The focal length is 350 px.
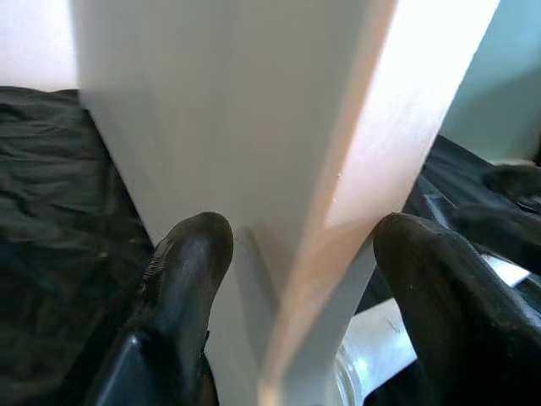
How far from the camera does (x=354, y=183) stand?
0.084m

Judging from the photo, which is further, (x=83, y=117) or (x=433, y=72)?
(x=83, y=117)

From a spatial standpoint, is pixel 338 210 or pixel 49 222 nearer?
pixel 338 210

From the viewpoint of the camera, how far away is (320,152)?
0.080 metres

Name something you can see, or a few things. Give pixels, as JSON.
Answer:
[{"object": "white rail", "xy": [254, 128]}]

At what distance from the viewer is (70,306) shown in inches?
8.44

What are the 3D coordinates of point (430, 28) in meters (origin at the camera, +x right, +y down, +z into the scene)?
(0.032, -0.036, 0.070)

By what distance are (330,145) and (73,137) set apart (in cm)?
40.4

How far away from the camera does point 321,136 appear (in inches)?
3.13

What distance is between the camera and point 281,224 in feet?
0.326

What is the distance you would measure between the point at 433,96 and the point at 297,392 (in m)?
0.117

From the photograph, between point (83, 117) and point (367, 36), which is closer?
point (367, 36)

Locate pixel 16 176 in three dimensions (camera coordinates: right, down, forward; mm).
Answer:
(-243, -25, 322)

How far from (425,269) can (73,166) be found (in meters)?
0.369

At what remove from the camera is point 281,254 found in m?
0.102

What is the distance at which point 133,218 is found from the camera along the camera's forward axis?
0.969 ft

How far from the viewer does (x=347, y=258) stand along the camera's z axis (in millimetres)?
100

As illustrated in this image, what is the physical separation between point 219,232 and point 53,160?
345 mm
